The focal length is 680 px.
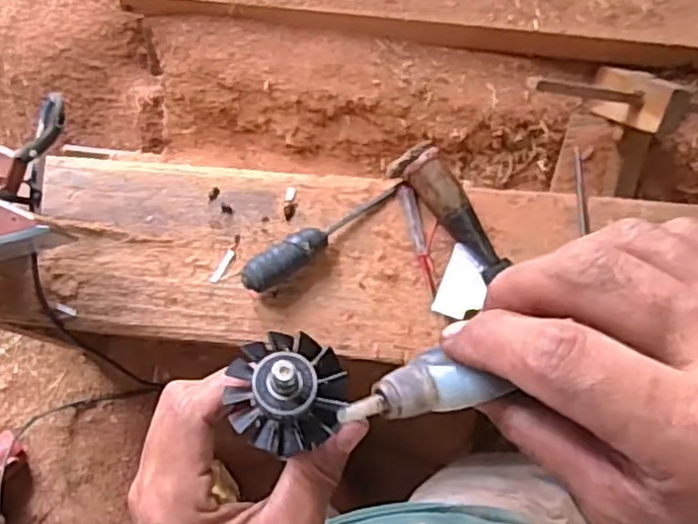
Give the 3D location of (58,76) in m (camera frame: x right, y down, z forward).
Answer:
(-0.466, -0.299, 1.053)

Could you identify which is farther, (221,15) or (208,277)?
(221,15)

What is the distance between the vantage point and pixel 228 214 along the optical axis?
0.753m

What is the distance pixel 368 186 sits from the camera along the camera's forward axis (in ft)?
2.535

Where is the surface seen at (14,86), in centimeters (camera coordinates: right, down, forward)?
(-58.4, -30.9, 113.3)

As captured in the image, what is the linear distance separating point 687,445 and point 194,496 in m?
0.176

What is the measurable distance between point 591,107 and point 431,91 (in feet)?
0.643

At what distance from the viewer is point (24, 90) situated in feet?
3.652

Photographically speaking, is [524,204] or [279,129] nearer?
[524,204]

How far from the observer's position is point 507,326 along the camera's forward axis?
225 mm

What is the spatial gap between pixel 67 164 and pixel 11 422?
0.797 meters

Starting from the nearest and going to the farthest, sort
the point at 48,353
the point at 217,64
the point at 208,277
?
the point at 208,277 → the point at 217,64 → the point at 48,353

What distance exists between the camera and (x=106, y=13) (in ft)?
3.437

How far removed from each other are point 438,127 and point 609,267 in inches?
29.74

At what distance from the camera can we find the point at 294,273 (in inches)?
29.04

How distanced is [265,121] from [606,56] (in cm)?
42.6

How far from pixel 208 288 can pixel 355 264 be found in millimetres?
163

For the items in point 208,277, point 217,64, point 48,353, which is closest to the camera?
point 208,277

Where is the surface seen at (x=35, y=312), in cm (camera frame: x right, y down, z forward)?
(-36.1, 5.7, 73.7)

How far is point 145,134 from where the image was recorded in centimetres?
106.6

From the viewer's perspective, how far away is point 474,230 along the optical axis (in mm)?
738

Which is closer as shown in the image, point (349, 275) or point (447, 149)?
point (349, 275)

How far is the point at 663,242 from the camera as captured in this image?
0.767 feet
